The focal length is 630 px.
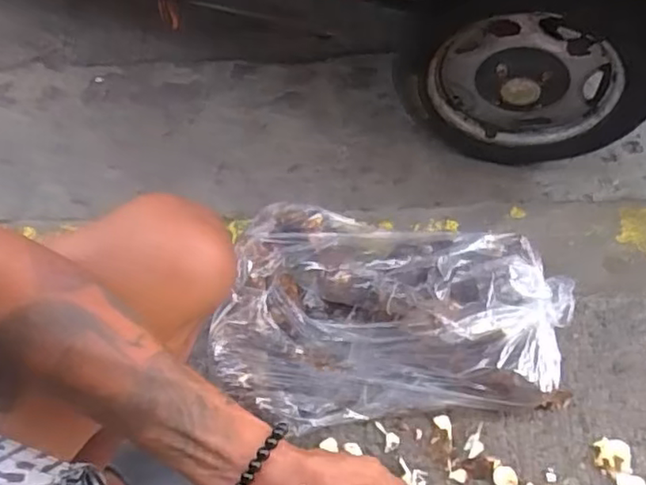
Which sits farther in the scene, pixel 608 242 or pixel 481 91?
pixel 481 91

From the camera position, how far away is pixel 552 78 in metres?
1.038

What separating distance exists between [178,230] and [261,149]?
2.812 feet

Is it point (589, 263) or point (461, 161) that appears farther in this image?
point (461, 161)

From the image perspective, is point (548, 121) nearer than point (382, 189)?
Yes

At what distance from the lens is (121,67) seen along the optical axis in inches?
52.30

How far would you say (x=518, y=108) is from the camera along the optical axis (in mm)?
1099

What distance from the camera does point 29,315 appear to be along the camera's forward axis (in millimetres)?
358

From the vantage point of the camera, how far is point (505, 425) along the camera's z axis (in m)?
0.773

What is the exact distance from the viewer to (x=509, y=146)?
119.3cm

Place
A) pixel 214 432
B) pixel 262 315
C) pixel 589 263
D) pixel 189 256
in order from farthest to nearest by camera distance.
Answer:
pixel 589 263
pixel 262 315
pixel 189 256
pixel 214 432

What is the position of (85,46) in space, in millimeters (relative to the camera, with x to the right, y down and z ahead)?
(-508, -420, 1339)

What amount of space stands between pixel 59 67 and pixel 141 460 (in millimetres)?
938

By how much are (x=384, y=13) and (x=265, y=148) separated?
378 mm

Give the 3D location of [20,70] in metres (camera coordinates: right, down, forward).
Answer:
(-0.620, -0.351, 1.279)

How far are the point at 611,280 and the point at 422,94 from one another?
500 millimetres

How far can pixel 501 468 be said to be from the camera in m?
0.746

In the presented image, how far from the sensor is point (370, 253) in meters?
0.810

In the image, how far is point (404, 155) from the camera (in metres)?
1.249

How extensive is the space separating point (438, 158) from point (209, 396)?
3.143ft

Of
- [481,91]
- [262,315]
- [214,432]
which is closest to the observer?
[214,432]

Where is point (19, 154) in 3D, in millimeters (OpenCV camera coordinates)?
(-619, -180, 1273)

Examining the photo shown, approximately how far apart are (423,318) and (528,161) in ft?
1.948
